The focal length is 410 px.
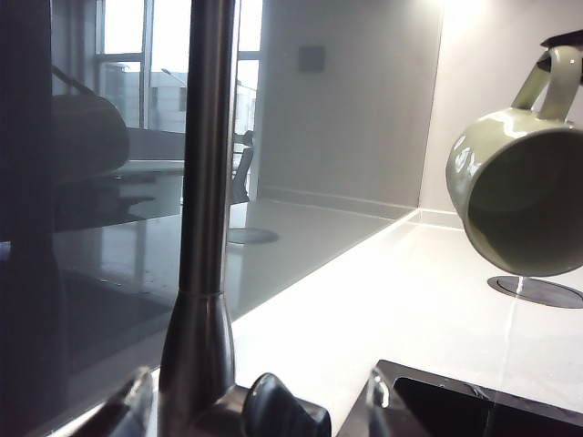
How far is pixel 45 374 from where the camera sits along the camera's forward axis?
0.792ft

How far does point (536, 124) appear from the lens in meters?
0.243

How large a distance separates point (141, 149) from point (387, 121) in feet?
2.181

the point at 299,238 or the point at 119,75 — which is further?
the point at 299,238

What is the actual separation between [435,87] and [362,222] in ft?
2.266

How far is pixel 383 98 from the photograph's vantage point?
2.666 ft

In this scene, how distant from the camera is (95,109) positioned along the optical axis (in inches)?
9.81

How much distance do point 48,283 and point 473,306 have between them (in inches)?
23.05

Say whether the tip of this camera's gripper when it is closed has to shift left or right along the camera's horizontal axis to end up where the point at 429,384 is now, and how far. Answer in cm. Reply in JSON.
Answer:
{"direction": "right", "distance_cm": 13.7}

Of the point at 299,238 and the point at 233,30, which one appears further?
the point at 299,238

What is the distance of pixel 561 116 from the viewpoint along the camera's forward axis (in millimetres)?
244

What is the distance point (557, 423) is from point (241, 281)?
12.54 inches

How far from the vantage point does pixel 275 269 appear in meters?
0.507

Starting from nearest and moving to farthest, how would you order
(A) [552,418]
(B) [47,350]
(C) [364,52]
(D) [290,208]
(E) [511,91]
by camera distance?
(B) [47,350], (A) [552,418], (D) [290,208], (C) [364,52], (E) [511,91]

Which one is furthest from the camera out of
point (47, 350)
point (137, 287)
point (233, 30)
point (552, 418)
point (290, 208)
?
point (290, 208)

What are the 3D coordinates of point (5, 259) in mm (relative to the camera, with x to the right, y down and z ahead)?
(-151, 20, 213)

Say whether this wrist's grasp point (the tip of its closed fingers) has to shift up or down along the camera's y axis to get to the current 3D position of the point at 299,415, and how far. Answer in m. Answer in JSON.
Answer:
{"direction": "down", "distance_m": 0.040}

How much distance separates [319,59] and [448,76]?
863mm

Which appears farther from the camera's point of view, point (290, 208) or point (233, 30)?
point (290, 208)

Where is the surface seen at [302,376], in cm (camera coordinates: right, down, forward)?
(0.4, 15.6, 41.2)

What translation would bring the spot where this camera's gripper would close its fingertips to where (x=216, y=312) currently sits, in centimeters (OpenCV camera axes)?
(-3.3, 1.0, 11.7)

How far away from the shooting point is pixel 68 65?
230 mm

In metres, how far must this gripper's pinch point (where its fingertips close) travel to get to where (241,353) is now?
0.343

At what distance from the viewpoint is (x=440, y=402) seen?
15.74 inches

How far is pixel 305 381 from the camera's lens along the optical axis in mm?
405

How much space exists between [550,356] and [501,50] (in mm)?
986

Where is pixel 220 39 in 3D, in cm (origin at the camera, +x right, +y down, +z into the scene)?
(-3.5, -7.9, 18.3)
